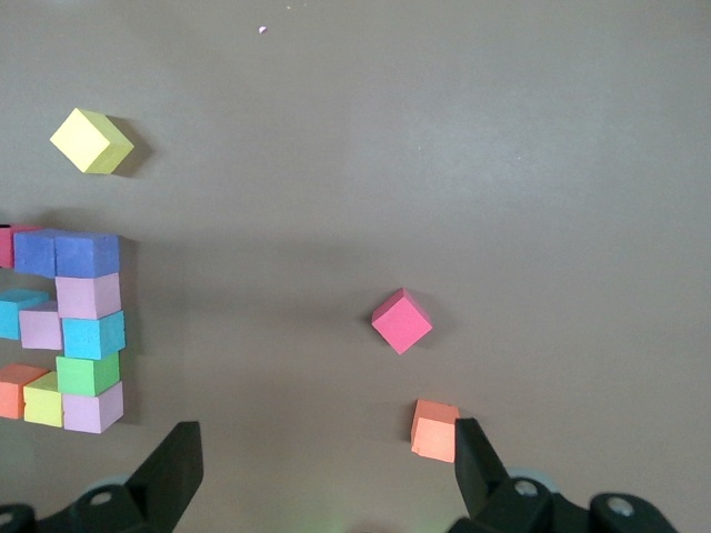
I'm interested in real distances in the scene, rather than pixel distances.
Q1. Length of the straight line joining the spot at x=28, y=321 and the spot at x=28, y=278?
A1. Around 95 mm.

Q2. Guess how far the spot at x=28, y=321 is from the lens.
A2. Around 634 mm.

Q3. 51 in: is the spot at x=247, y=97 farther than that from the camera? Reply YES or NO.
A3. NO.

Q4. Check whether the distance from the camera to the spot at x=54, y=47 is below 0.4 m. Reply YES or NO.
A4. NO.

